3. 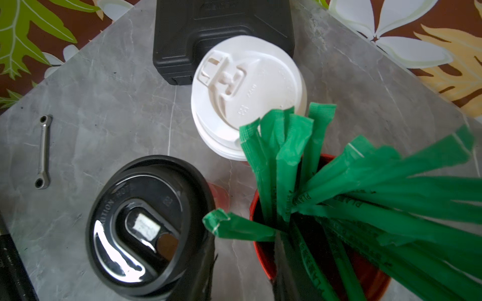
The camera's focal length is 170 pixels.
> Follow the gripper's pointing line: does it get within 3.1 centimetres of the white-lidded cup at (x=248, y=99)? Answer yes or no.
No
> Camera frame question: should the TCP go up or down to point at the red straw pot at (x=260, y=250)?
Down
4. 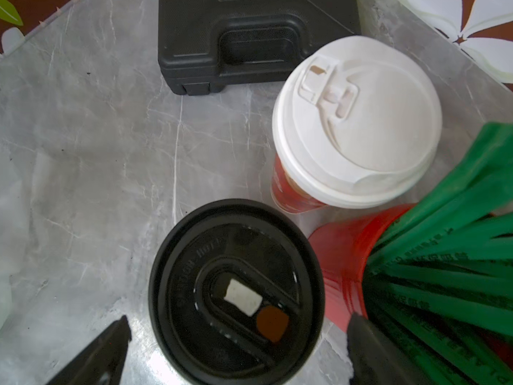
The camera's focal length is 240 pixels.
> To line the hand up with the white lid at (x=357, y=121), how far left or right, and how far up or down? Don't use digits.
Right by six centimetres, up by six centimetres
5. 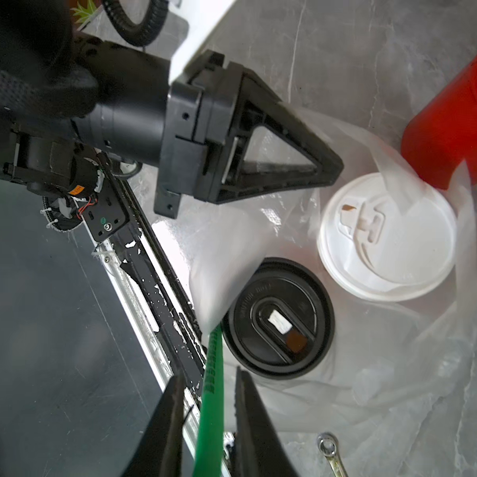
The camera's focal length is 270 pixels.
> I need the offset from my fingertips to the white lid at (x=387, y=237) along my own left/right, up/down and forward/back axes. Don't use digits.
Right by twelve centimetres, up by one centimetre, forward by ten centimetres
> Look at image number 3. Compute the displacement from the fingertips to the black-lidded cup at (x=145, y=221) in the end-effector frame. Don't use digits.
Left by six centimetres, up by zero centimetres, forward by one centimetre
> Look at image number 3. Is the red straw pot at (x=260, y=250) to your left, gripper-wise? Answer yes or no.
No
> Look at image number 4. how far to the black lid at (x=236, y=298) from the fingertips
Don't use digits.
Two centimetres
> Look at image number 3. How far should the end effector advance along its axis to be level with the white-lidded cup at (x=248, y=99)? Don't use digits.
Six centimetres
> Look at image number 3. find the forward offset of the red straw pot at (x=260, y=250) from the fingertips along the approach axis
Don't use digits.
Two centimetres
